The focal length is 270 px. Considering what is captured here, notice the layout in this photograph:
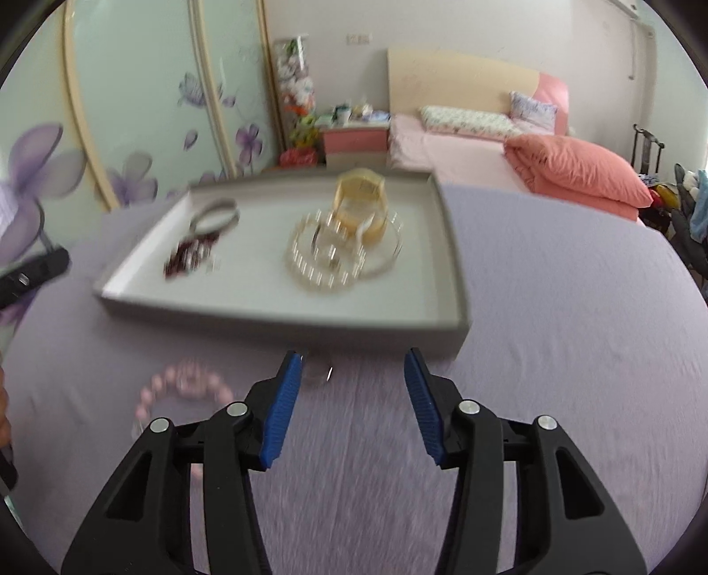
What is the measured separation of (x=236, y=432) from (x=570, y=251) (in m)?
0.316

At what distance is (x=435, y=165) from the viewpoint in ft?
3.555

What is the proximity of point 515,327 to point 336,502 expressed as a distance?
0.159 meters

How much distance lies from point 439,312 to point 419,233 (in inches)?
3.57

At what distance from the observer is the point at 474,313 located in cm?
17.9

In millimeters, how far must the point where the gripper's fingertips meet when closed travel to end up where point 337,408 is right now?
35

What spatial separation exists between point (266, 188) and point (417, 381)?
29.3 centimetres

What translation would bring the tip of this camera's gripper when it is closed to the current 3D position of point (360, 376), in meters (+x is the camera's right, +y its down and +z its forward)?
(0.003, 0.016, 0.025)

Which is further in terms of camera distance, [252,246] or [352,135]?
[352,135]

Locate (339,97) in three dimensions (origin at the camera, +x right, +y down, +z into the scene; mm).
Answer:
(-107, -1449, 1718)

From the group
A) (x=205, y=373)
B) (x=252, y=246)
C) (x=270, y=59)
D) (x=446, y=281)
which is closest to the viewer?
(x=205, y=373)

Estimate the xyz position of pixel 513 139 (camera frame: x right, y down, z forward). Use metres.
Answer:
(0.839, -0.771, 1.099)

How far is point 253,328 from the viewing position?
0.148 metres

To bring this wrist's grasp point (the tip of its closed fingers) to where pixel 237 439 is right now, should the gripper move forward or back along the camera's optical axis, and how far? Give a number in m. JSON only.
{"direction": "back", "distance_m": 0.066}

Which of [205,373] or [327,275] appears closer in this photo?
[205,373]

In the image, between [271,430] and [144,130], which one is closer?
[271,430]

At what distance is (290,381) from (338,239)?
5.65 inches

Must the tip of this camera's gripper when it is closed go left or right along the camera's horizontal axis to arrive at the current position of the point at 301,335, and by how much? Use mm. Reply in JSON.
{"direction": "left", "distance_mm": 30}

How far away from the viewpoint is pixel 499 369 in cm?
14.8

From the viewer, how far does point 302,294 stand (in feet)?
0.657

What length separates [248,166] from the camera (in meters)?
1.549

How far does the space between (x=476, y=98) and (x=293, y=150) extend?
1449 mm

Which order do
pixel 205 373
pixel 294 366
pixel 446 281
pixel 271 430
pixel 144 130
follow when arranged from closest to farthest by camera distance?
pixel 271 430 < pixel 294 366 < pixel 205 373 < pixel 446 281 < pixel 144 130

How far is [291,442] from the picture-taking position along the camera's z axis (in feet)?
0.419

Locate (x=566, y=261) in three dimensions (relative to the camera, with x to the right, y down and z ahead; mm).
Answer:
(212, -25, 210)

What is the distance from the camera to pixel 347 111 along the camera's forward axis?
162.5 cm

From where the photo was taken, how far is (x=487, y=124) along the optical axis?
4.371 feet
